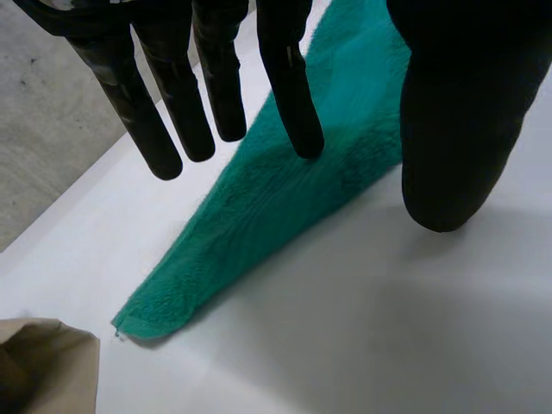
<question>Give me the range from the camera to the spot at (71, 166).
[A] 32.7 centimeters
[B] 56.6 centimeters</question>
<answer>B</answer>
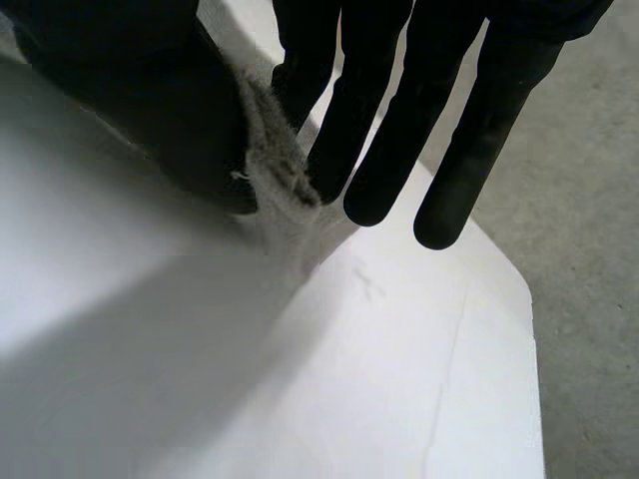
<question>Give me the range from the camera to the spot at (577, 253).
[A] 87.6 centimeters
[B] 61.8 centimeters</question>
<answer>B</answer>
